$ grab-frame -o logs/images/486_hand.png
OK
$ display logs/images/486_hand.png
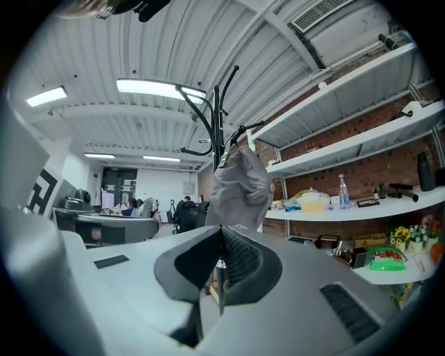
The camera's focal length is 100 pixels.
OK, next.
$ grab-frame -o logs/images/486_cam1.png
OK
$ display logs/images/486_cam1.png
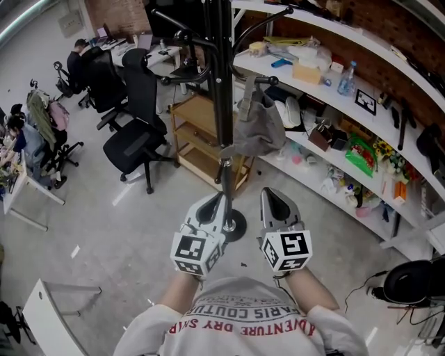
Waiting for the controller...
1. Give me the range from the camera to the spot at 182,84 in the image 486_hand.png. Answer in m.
approximately 1.25 m
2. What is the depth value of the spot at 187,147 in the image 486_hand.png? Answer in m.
approximately 3.25 m
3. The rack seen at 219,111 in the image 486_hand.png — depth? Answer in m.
approximately 0.39 m
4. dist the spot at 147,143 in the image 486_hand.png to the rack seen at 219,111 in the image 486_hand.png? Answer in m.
approximately 3.36 m
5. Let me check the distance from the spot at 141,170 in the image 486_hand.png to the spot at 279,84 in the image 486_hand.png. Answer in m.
approximately 5.59 m
